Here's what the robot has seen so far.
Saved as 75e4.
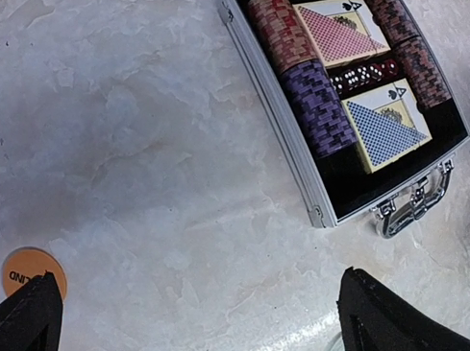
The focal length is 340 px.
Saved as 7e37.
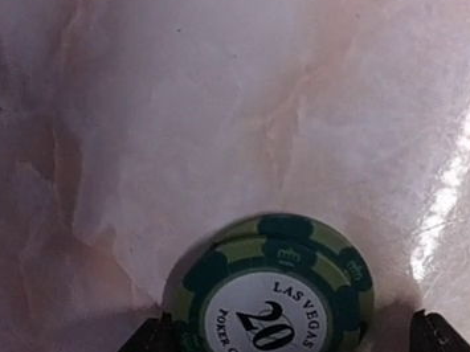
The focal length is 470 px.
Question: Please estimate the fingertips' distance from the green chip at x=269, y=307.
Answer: 13 millimeters

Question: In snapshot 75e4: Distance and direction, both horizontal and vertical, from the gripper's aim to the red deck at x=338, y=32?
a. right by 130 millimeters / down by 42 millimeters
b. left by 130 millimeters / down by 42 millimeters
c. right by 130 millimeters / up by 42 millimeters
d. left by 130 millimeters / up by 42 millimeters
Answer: c. right by 130 millimeters / up by 42 millimeters

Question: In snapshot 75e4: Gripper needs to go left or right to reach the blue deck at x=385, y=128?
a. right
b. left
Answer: a. right

